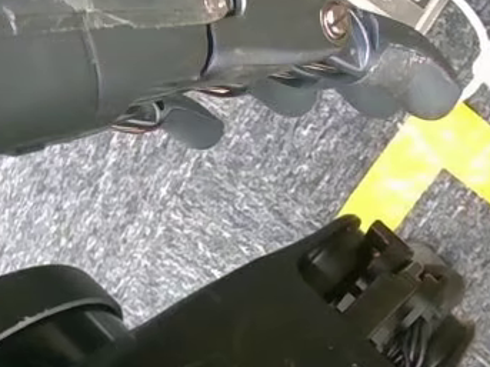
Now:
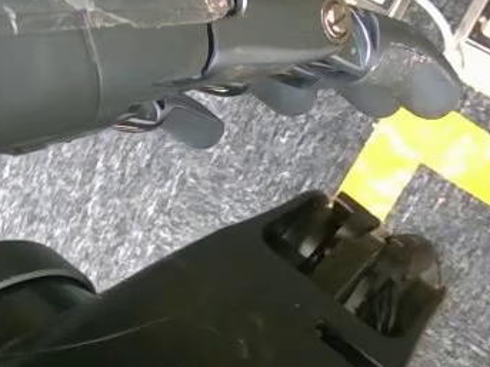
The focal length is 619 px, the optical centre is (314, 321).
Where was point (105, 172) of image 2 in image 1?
[118, 149]
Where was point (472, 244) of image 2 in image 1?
[487, 256]
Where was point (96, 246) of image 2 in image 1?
[105, 222]
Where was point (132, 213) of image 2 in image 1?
[144, 192]
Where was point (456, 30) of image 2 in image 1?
out of view
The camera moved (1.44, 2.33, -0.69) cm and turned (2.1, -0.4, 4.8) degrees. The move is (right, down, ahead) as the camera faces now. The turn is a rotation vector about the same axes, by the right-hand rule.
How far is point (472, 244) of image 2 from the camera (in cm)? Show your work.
Match in image 1: (487, 256)
Lens distortion: small
Without the rotation = (487, 256) rotated by (-2.1, 0.4, -4.8) degrees = (486, 264)
Disparity in y = 264 - 244 = 20 px
Pixels from centre = 264 - 321 = -57 px
Depth = (focal length * move down - pixels from centre * move ahead) / disparity = (619 * 2.33 - (-57) * (-0.69)) / 20 = (1442.27 - 39.33) / 20 = 1402.94 / 20 = 70.1 cm
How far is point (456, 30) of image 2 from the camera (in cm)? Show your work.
Match in image 1: out of view, so can't triangulate
Depth by eye: about 69.6 cm
